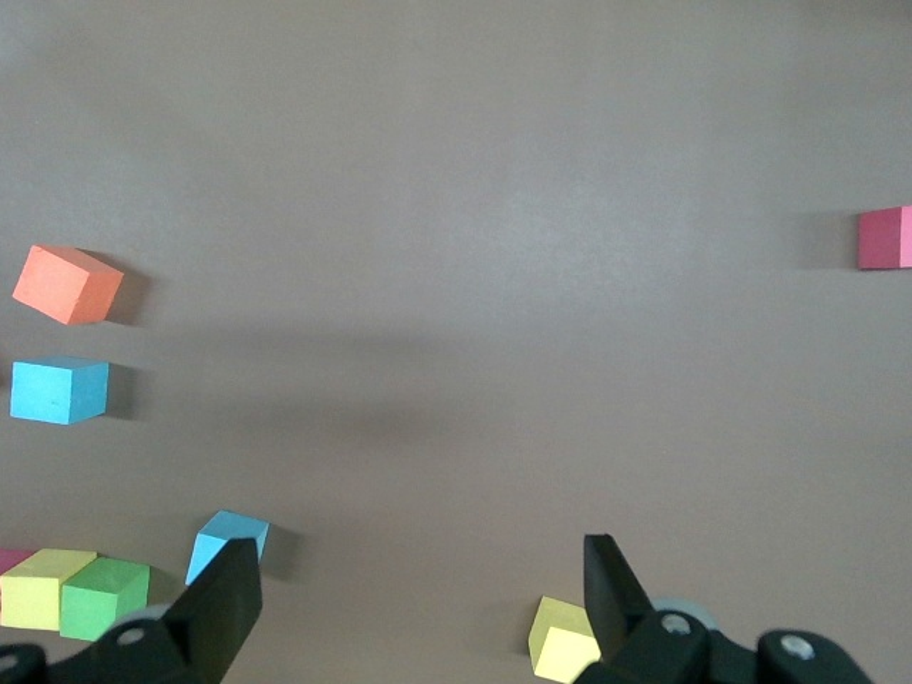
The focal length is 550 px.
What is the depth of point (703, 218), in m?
0.590
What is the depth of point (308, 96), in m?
0.582
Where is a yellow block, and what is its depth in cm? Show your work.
Pixel: (30, 587)
Opposite edges: (44, 629), (49, 549)
Apparent span = √((49 - 44)² + (629 - 549)²) = 80 px
True span ≈ 8.3 cm
Distance = focal length · true span / apparent span = 550 · 8.3 / 80 = 57.1 cm
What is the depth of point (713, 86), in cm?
57.5
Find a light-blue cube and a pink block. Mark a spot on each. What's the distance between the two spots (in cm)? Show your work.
Light-blue cube: pixel (61, 391), depth ≈ 56.0 cm
Pink block: pixel (885, 228), depth ≈ 55.1 cm
Difference across the image ≈ 85.3 cm
Depth difference = 56.0 - 55.1 = 0.9 cm
Total distance = √(difference across the image² + depth difference²) = √(85.3² + 0.9²) = 85.3 cm
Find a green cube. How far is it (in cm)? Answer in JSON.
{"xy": [109, 587], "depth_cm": 59.4}
